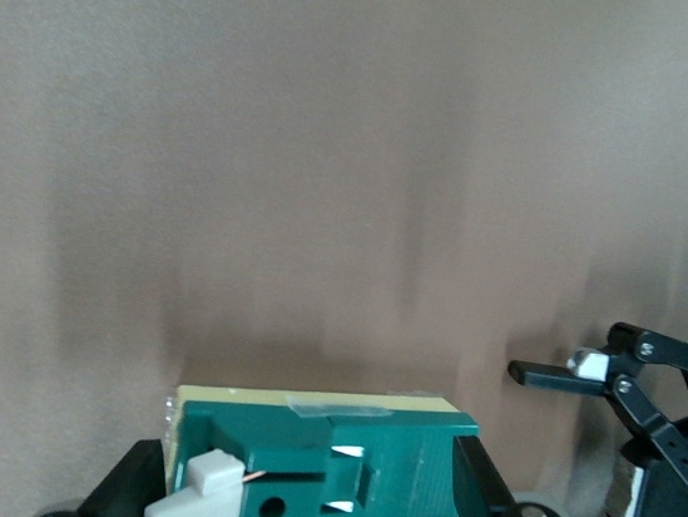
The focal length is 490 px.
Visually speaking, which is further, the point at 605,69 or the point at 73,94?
the point at 605,69

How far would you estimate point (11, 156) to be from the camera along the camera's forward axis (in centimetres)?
15.5

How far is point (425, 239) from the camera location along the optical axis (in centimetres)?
21.4

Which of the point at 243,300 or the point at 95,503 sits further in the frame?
the point at 243,300

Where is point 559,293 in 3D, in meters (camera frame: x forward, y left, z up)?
(0.246, -0.110, -0.018)

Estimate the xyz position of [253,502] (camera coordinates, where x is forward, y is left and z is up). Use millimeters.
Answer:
(146, 28, -75)

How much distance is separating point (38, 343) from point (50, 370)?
1.1 cm

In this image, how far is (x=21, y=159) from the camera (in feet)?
0.51

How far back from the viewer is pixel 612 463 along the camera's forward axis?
0.28 meters

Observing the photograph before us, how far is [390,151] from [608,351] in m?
0.14

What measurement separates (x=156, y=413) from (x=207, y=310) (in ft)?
0.14

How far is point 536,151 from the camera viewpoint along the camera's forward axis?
230 mm

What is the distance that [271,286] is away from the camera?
19.1cm

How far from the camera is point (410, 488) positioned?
18.6cm

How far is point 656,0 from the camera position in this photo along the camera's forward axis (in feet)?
0.81

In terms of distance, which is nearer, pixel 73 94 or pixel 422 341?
pixel 73 94

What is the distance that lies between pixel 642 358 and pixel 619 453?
1.92 inches

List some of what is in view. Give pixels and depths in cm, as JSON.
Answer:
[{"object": "switch", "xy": [340, 467], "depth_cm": 17.2}]
